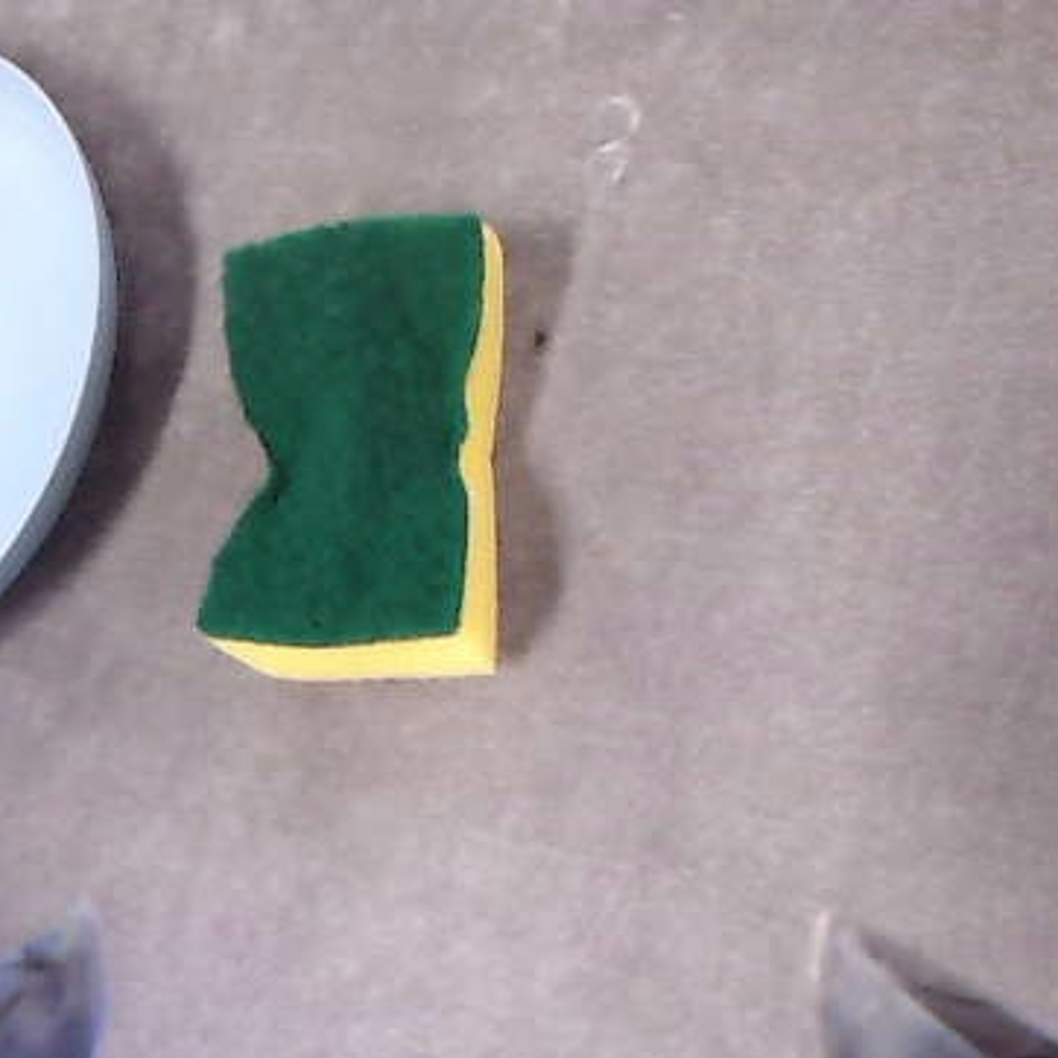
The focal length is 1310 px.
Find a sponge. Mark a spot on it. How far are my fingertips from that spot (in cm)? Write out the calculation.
Where the fingertips would meet: at (463, 951), depth: about 13.4 cm
Sponge: at (355, 571), depth: about 28.5 cm
Forward = object depth - fingertip depth = 28.5 - 13.4 = 15.1 cm
Right of the fingertips: about -2.4 cm
Down from the fingertips: about -5.3 cm
Total distance = sqrt(forward^2 + right^2 + down^2) = sqrt(15.1^2 + (-2.4)^2 + (-5.3)^2) = 16.2 cm
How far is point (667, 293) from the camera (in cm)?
30.6
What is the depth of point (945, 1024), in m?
0.106
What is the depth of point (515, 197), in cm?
32.6
